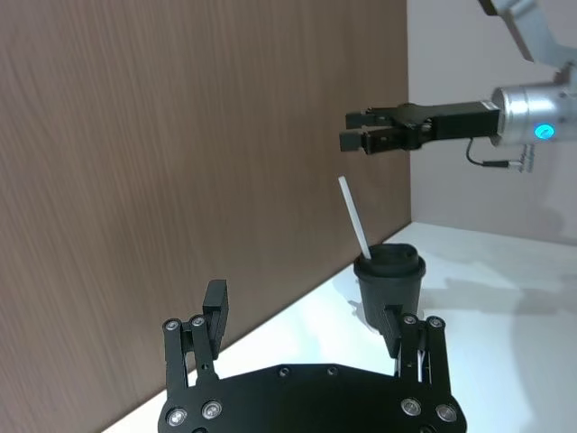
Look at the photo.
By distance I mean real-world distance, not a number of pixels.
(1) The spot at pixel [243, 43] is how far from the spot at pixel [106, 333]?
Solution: 362 millimeters.
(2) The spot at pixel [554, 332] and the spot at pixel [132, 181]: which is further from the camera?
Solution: The spot at pixel [554, 332].
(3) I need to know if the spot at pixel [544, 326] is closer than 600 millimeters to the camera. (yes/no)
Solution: Yes.
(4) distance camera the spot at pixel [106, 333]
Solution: 362 millimeters.
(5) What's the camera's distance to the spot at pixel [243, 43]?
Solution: 428 millimeters.
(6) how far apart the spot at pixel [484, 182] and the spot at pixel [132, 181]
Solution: 668 millimeters.
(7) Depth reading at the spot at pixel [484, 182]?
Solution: 720 millimeters.
